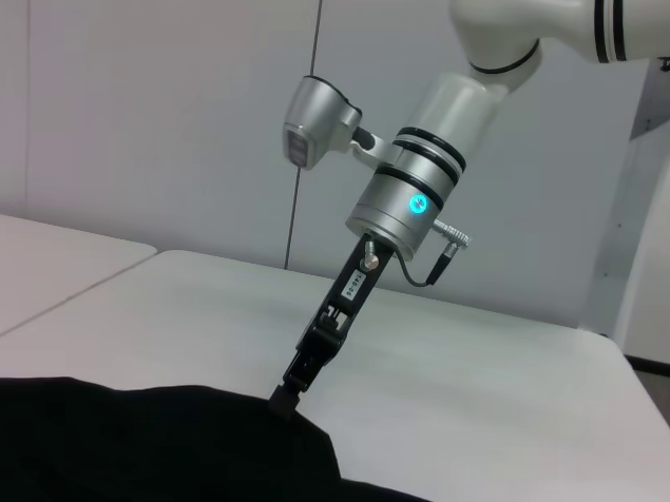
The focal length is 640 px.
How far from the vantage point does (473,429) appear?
50.1 cm

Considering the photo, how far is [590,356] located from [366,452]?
338 mm

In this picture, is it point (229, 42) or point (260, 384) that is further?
point (229, 42)

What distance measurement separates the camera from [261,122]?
77.9 cm

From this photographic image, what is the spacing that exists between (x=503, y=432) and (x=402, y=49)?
17.16 inches

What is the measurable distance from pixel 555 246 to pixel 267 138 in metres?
0.365

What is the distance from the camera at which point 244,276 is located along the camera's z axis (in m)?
0.765

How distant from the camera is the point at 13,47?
0.805 metres

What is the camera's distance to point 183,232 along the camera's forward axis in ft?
2.740

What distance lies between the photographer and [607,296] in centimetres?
214.6

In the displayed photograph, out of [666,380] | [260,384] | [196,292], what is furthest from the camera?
[666,380]

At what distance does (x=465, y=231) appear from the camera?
76.9cm

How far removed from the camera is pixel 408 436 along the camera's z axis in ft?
1.566

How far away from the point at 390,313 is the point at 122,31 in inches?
18.29

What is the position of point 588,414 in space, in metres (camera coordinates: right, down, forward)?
(0.214, 0.139, 0.551)

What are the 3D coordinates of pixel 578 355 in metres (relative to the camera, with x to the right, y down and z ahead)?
(0.253, 0.110, 0.677)

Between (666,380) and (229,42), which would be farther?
(666,380)

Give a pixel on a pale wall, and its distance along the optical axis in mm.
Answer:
[157,123], 801 mm
